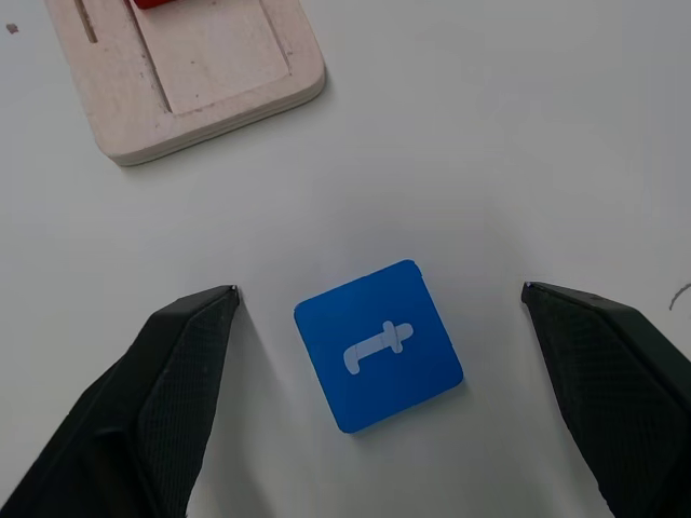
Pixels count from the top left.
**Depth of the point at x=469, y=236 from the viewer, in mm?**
I'd estimate 121 millimetres.

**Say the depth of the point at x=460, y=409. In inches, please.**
The depth is 4.3 inches.

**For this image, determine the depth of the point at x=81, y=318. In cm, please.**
11.3 centimetres, roughly.

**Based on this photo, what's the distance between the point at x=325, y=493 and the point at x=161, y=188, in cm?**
Around 9.0 centimetres.

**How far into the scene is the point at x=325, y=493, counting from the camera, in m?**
The point at x=325, y=493 sits about 0.103 metres away.

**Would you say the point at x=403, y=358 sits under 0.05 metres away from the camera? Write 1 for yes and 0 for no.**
0

